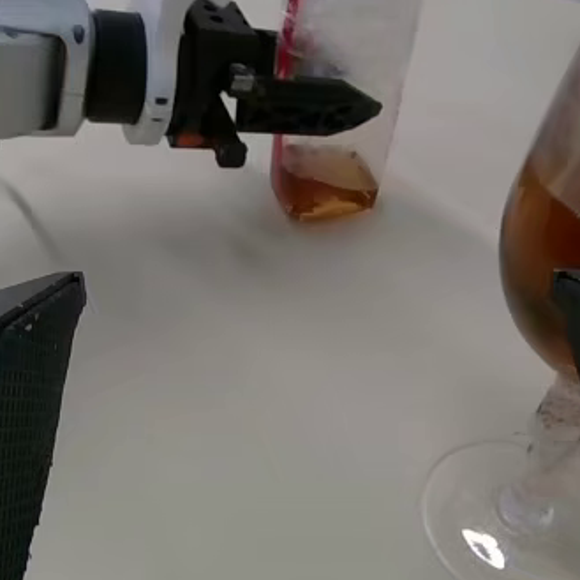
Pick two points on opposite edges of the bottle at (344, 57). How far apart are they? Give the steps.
True size ≈ 6.3 cm
Opposite edges: (279, 46), (406, 69)
Size in the image = √((406 - 279)² + (69 - 46)²) = 129 px
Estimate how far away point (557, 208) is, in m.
0.161
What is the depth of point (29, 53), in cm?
26.0
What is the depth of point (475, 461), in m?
0.267
